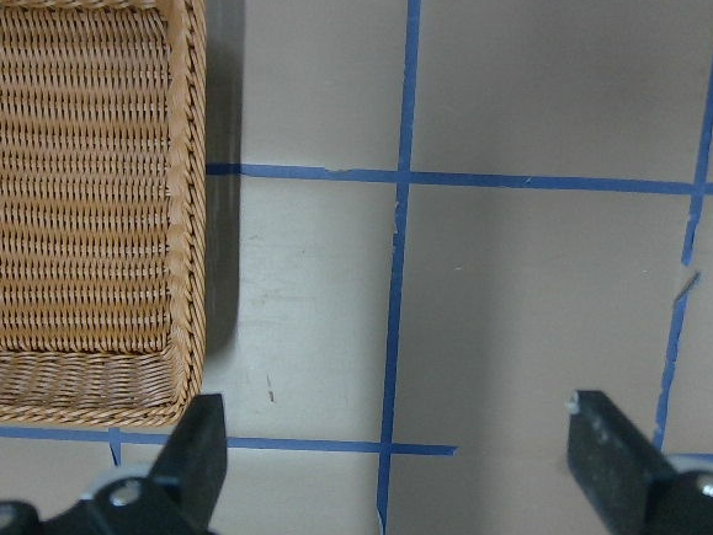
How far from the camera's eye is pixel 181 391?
44.1 centimetres

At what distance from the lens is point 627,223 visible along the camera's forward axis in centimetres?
47.1

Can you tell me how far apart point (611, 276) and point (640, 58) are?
173 millimetres

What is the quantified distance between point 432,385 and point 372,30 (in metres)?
0.29

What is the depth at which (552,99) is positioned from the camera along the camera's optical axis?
45.2 centimetres

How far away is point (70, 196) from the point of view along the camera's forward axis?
45.9 cm

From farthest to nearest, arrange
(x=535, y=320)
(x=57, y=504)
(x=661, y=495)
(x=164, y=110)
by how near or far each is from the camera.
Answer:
1. (x=57, y=504)
2. (x=535, y=320)
3. (x=164, y=110)
4. (x=661, y=495)

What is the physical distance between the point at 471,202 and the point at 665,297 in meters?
0.18

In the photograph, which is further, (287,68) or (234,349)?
(234,349)

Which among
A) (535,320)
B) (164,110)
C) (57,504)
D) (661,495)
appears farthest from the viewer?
(57,504)

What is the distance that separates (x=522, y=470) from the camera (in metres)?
0.51

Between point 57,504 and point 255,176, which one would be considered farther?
point 57,504

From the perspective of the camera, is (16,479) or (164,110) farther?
(16,479)

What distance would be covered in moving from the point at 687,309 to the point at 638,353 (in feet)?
0.18

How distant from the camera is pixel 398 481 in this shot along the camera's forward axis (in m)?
0.52

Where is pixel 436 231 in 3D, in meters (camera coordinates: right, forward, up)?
(0.065, 0.472, 0.029)

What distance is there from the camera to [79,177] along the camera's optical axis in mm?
456

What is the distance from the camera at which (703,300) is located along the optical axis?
0.48 meters

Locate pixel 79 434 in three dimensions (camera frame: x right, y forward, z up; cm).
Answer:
(-24.4, 50.6, -14.8)

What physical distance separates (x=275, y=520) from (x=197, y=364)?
0.18 m

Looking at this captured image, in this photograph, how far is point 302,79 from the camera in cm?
45.0

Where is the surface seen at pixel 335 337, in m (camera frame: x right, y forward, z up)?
(-0.018, 0.490, -0.060)

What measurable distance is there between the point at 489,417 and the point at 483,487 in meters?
0.07
